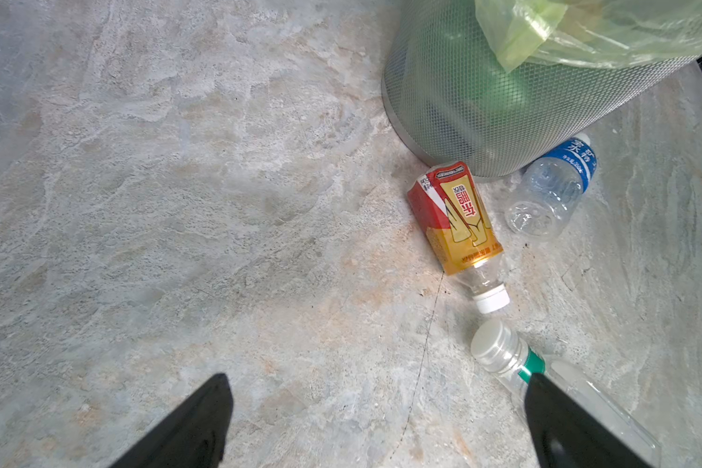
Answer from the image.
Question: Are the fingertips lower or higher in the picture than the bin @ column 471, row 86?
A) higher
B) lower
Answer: B

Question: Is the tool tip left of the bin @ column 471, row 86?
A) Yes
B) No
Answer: A

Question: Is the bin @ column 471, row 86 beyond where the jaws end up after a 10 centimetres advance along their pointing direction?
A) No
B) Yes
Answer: B

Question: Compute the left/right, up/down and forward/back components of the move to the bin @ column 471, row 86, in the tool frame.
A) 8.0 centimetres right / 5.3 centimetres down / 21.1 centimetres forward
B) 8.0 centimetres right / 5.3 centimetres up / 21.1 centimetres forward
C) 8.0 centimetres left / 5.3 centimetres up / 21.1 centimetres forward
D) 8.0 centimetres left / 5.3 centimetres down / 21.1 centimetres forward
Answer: B

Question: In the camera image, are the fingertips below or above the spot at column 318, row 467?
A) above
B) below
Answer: A

